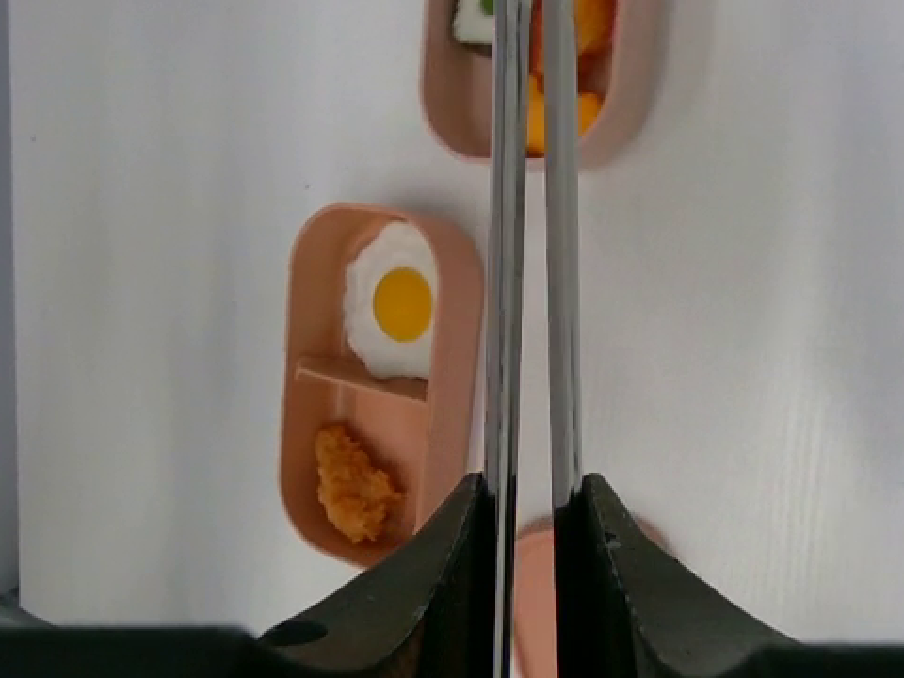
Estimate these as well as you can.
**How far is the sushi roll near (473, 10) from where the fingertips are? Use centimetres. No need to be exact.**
approx. 28 centimetres

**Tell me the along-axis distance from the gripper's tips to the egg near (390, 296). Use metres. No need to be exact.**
approx. 0.21 metres

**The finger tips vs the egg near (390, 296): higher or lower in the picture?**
lower

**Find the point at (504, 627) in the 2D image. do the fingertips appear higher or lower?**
higher

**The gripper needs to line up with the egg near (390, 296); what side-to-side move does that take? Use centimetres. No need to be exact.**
left: 8 centimetres

